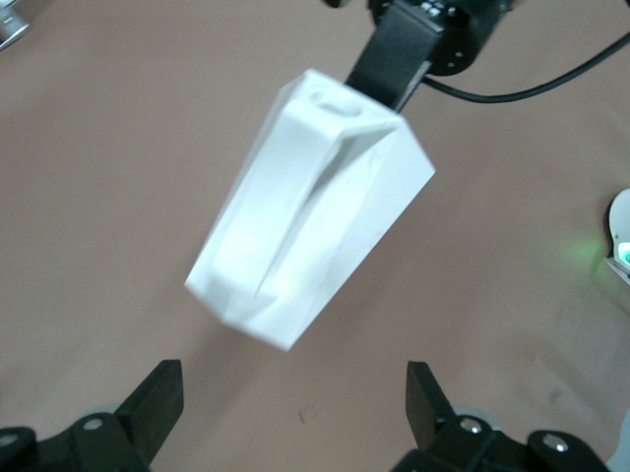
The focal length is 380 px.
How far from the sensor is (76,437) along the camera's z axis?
100 millimetres

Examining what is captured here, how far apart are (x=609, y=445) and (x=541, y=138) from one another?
57.7 cm

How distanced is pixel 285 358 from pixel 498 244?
1.367ft

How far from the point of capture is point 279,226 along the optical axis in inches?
7.52

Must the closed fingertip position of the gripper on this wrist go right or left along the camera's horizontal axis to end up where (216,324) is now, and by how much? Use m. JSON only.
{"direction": "left", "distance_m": 0.134}

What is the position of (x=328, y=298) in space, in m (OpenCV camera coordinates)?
(0.006, 0.032, 0.210)

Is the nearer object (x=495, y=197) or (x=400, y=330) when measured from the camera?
(x=400, y=330)

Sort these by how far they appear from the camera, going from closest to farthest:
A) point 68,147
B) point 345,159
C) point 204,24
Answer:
point 345,159 → point 68,147 → point 204,24

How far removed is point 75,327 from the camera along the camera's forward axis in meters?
0.495

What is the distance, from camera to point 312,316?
209 millimetres

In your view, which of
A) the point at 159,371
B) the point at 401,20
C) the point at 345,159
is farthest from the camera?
the point at 401,20

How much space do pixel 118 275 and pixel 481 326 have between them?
57.2 cm

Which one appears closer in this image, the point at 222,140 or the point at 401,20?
the point at 401,20

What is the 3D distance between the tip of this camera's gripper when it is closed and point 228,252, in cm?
7.2

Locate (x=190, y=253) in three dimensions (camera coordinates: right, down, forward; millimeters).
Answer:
(-181, 18, 541)

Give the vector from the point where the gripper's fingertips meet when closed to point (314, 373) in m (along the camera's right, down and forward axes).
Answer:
(0.005, 0.135, 0.402)

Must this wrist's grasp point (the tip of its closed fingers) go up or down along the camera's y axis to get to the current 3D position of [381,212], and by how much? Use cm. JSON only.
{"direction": "up", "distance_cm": 7.7}

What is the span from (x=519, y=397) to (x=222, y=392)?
49.5 cm

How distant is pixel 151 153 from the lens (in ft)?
1.777

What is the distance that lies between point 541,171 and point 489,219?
0.511 feet

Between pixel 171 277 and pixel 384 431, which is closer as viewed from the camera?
pixel 171 277

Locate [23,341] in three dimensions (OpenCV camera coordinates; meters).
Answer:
(-0.374, 0.129, 0.479)

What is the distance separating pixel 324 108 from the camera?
0.191 m

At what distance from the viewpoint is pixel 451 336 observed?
2.060 ft

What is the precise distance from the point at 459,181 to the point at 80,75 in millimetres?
608

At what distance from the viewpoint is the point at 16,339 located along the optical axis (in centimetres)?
47.8

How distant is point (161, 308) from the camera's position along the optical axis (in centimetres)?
52.4
